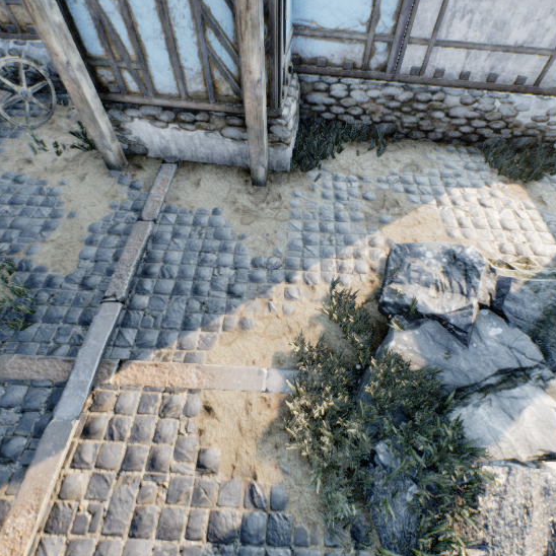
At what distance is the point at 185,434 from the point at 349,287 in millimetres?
2658

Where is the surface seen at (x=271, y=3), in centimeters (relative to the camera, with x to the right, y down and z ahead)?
(-8, -335, 383)

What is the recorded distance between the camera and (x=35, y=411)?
365 cm

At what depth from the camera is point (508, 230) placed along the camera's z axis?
5.05m

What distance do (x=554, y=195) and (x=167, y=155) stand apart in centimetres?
698

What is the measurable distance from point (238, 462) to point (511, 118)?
7.14 m

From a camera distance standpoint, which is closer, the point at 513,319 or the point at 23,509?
the point at 23,509

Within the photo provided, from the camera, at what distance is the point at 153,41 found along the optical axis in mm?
4444

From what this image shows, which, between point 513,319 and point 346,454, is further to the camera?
point 513,319

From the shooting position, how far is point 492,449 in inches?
123

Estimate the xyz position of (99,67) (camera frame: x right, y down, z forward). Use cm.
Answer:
(-268, -318, 488)

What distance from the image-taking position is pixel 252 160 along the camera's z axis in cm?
520

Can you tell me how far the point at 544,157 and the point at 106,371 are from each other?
311 inches

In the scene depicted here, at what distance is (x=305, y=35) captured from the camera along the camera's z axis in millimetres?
5345

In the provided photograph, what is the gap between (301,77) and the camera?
5821 mm

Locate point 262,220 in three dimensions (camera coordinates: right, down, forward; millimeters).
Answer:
(-243, -928, 5176)

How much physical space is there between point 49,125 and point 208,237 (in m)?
4.64

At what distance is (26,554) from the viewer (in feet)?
9.82

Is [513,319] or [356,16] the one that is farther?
[356,16]

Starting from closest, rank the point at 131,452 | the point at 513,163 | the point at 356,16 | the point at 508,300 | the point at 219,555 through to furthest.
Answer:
the point at 219,555 → the point at 131,452 → the point at 508,300 → the point at 356,16 → the point at 513,163

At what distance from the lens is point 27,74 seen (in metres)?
7.01

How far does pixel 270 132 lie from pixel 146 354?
3.83m

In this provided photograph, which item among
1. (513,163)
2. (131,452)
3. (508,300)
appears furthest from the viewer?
(513,163)
